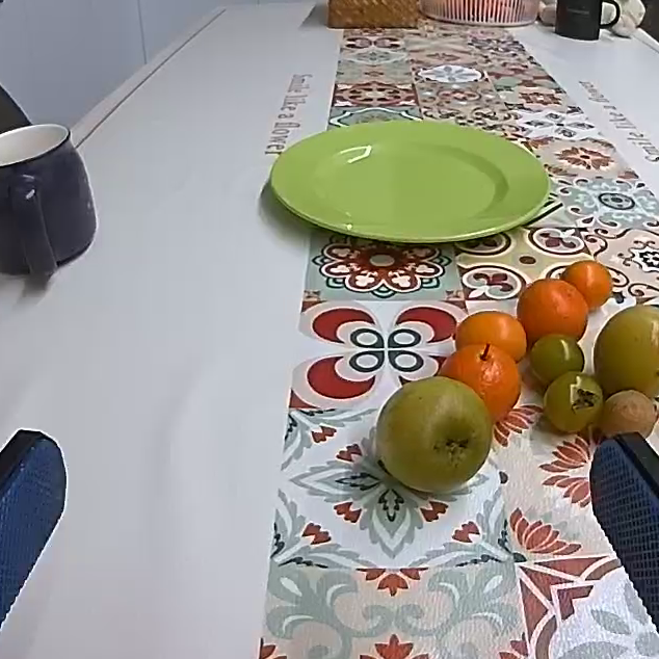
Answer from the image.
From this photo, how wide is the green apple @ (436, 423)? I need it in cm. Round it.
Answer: 5 cm.
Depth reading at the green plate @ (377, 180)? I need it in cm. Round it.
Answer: 52 cm.
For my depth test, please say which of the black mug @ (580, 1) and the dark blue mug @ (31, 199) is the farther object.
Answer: The black mug.
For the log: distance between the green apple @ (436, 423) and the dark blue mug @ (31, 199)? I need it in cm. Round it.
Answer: 29 cm.
